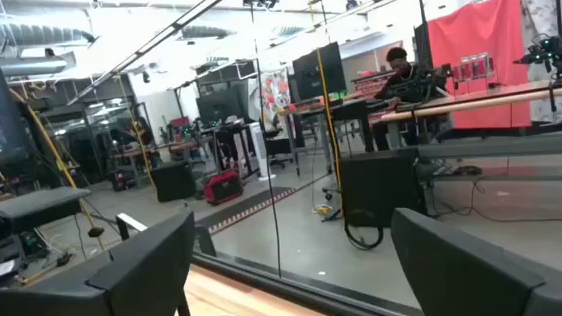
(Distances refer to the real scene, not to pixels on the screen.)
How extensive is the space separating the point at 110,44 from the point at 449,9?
4443 millimetres

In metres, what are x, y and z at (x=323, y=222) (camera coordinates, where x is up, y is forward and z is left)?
(-0.586, 2.942, -0.381)

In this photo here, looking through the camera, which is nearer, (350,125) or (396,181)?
(396,181)

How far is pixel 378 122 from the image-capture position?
2.69m

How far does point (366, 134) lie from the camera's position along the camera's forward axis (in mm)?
3034

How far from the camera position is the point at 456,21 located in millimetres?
3419

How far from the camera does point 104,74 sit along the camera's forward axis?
461.7 centimetres

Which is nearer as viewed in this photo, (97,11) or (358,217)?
(358,217)

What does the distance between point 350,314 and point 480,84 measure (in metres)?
2.77

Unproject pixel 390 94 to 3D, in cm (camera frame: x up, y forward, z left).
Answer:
(55.0, 286.6, -94.8)

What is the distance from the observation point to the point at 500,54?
124.02 inches

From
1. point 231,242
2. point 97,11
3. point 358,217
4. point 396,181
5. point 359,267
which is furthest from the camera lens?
point 97,11

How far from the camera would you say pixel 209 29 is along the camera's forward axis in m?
4.97

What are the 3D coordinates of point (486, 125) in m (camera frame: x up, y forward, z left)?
(0.294, 3.024, -1.872)

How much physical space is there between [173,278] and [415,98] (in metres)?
2.92

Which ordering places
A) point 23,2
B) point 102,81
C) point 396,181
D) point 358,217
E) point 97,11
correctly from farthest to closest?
point 102,81 → point 97,11 → point 23,2 → point 358,217 → point 396,181

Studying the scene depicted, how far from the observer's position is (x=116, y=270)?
6.3 centimetres

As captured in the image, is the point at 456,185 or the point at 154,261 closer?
the point at 154,261

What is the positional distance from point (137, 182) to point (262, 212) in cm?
272.7

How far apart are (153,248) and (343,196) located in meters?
2.56

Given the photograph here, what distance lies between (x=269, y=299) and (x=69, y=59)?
509.0 cm

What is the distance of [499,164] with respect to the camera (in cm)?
311.0

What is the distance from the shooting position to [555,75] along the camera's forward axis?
223.4cm
